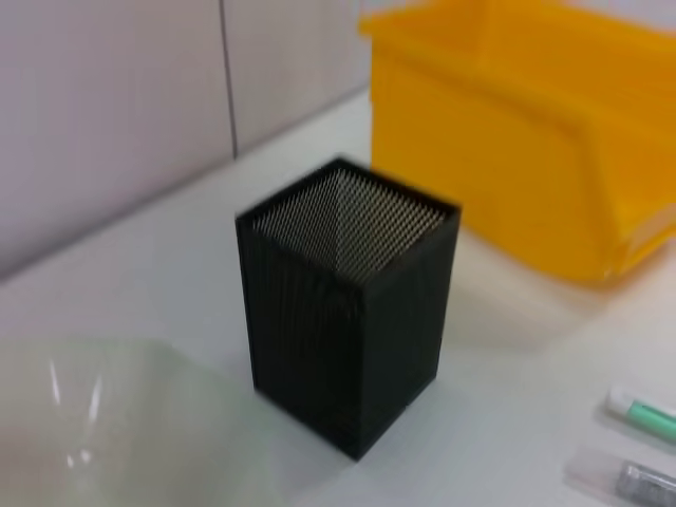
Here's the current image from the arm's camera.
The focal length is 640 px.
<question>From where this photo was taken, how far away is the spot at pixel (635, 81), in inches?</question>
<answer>17.3 in</answer>
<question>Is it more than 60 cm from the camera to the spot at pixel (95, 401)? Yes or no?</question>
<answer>no</answer>
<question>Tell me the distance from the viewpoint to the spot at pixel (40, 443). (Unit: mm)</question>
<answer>309 mm</answer>
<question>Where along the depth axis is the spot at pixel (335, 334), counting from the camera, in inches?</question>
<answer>10.7 in</answer>
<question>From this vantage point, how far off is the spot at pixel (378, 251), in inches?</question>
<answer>12.9 in</answer>
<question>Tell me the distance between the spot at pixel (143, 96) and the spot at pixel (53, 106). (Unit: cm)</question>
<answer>6.5 cm</answer>
